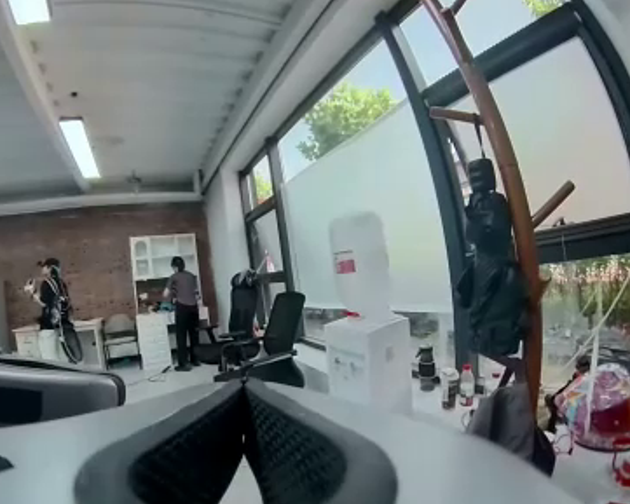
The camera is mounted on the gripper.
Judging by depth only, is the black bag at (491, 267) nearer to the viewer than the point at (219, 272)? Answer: yes
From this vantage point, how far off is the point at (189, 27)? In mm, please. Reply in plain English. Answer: Relative to the camera, the point at (189, 27) sits at a depth of 1348 millimetres.
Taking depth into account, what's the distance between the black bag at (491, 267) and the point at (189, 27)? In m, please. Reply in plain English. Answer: The Euclidean distance from the black bag at (491, 267) to the point at (189, 27) measures 2.149 metres.
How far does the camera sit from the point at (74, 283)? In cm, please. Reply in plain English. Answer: The z-distance from the camera to the point at (74, 283) is 265.7 centimetres.
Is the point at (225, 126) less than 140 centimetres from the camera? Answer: no
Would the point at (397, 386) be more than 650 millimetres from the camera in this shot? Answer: yes
